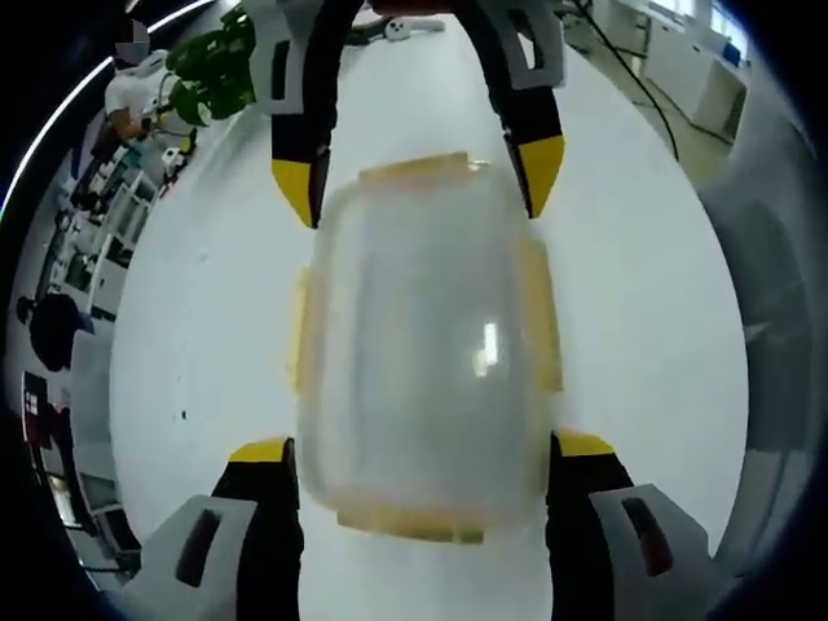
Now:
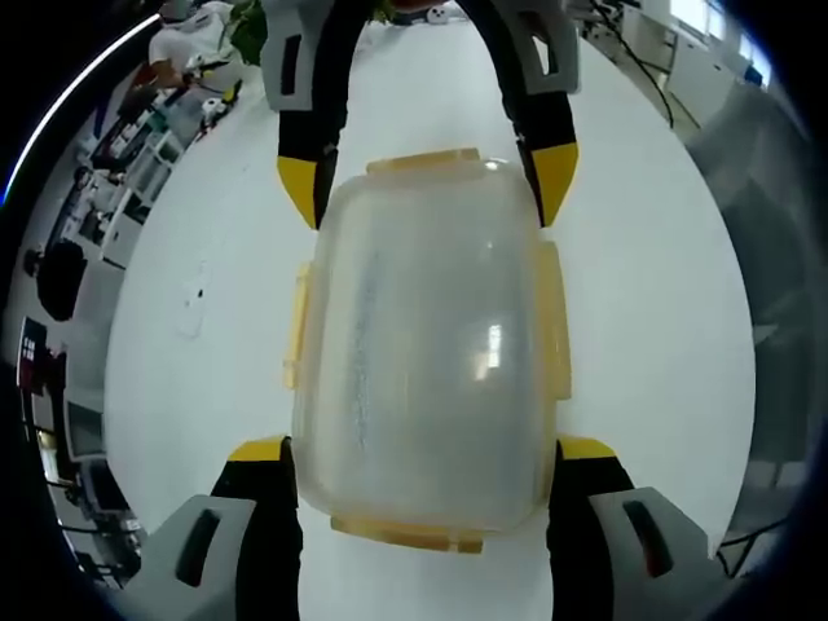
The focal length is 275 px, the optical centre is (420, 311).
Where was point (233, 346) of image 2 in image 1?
hidden
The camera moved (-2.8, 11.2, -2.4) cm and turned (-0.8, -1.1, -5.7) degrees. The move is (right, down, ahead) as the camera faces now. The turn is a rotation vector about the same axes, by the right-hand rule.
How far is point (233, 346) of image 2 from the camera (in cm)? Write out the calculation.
In image 1: hidden, so can't triangulate
Estimated depth ≈ 21.2 cm
